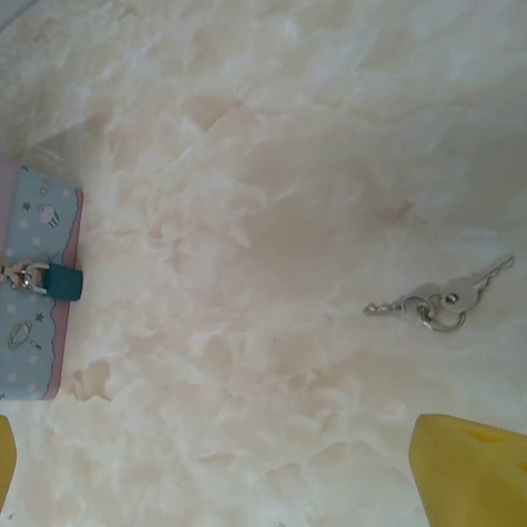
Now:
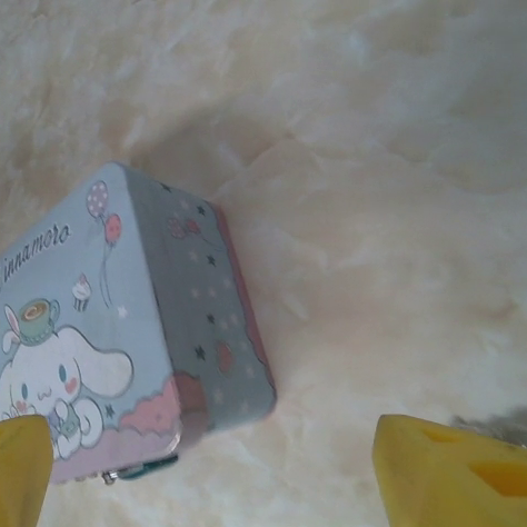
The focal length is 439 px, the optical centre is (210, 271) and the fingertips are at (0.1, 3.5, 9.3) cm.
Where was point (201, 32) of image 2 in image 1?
[172, 35]
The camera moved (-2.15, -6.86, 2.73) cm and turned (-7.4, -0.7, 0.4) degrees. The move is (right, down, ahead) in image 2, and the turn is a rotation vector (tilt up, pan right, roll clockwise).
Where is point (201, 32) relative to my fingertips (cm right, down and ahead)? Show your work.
In image 1: (172, 35)
Lens distortion: small
Corrected for the turn = (172, 35) rotated by (7.4, 0.7, -0.4) degrees = (172, -43)
Disparity in y = -43 − 32 = -75 px
Pixels from centre = -43 − 271 = -314 px
Depth = (focal length × move down − pixels from centre × move ahead) / disparity = (439 × (-6.86) − (-314) × 2.73) / (-75) = (-3011.54 − (-857.22)) / (-75) = -2154.32 / (-75) = 28.7 cm
Right of the camera ≈ -0.6 cm
Down from the camera ≈ -15.8 cm
From the fingertips = (right, down, depth) − fingertips = (-0.6, -15.8, 28.7) − (0.1, 3.5, 9.3) = (-0.7, -19.3, 19.4) cm
Between the fingers? no
